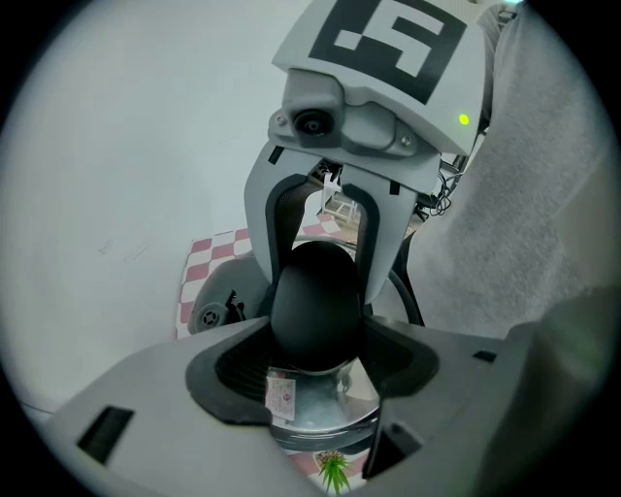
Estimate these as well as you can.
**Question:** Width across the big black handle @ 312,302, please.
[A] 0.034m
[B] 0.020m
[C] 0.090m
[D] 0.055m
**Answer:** [D] 0.055m

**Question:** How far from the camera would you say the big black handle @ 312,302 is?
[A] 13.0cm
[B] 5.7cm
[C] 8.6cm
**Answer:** [C] 8.6cm

